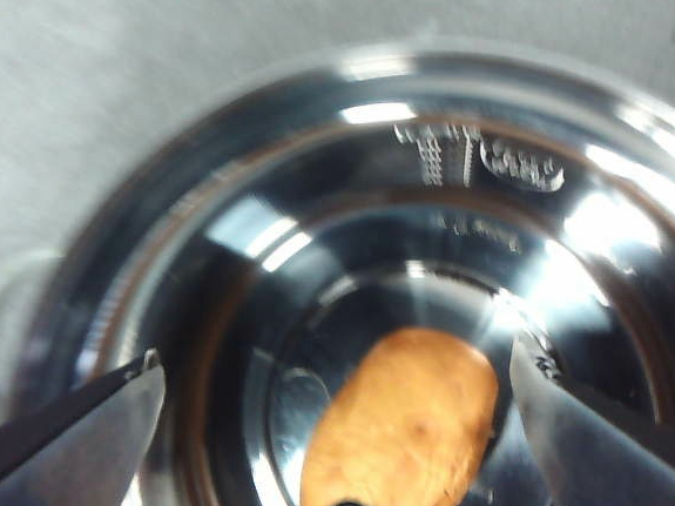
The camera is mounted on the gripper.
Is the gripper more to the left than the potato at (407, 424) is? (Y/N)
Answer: Y
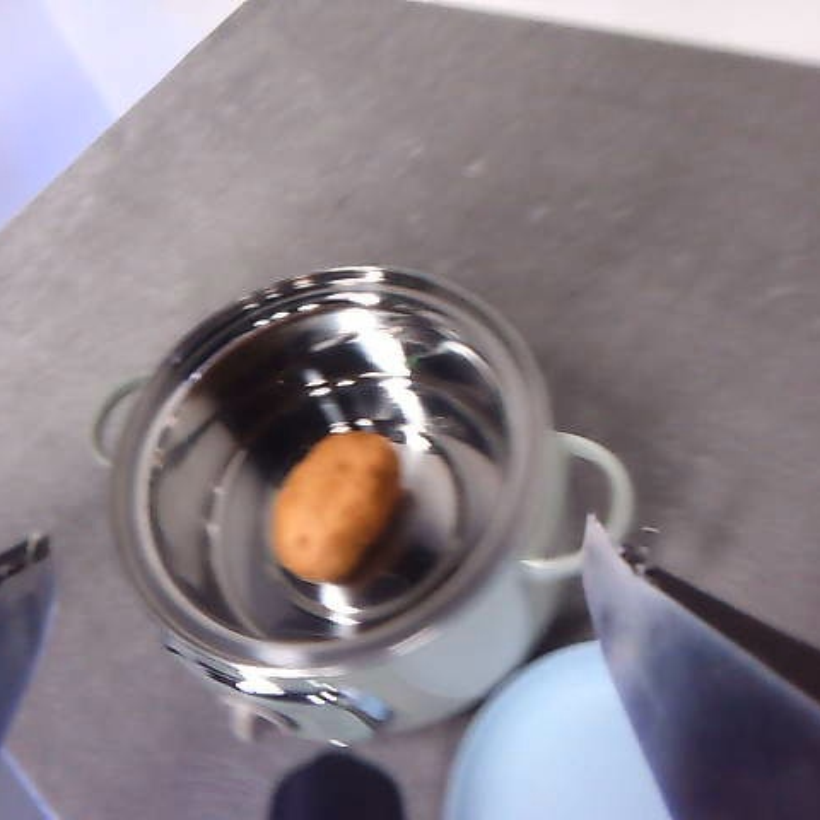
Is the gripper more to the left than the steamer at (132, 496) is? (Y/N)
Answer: N
